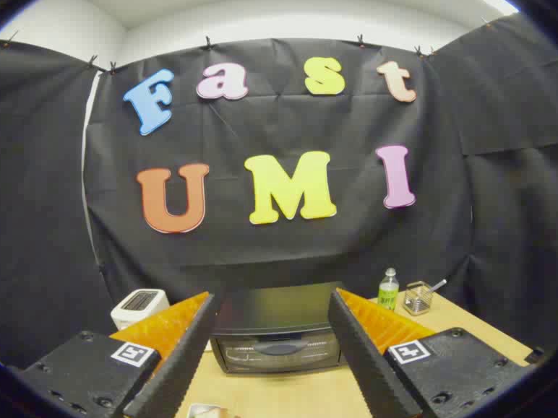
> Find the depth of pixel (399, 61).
94.0 cm
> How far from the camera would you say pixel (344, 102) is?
93.0 cm
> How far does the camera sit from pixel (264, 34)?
92.9 cm
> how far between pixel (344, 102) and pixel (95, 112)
121.5 cm
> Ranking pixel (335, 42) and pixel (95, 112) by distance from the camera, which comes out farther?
pixel (335, 42)
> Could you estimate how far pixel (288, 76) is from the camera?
90.4 cm
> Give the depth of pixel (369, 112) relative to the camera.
92.9 cm
